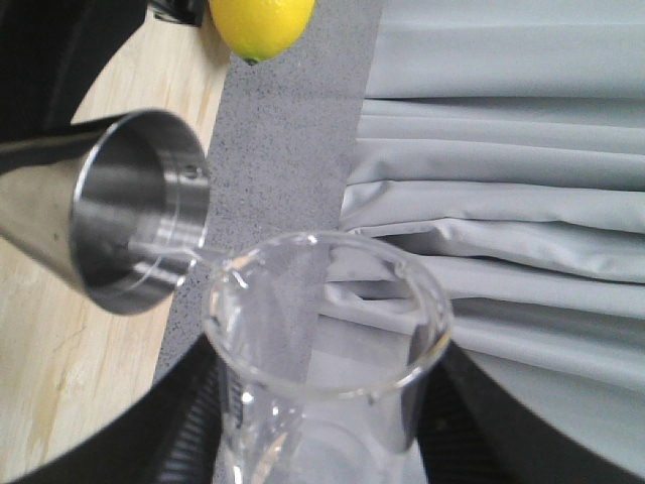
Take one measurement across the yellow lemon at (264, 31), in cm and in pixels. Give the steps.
True size ≈ 5.1 cm
Opposite edges: (218, 31), (303, 31)
Size in pixels = 303 − 218 = 85 px
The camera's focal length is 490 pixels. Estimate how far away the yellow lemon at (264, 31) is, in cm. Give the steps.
Depth = focal length × true size ÷ size in pixels = 490 × 5.1 ÷ 85 = 29.4 cm
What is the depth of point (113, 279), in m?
0.122
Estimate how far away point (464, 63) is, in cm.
61.3
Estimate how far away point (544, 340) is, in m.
0.537
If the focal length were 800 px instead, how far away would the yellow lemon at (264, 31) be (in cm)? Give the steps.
Depth = focal length × true size ÷ size in pixels = 800 × 5.1 ÷ 85 = 48.0 cm
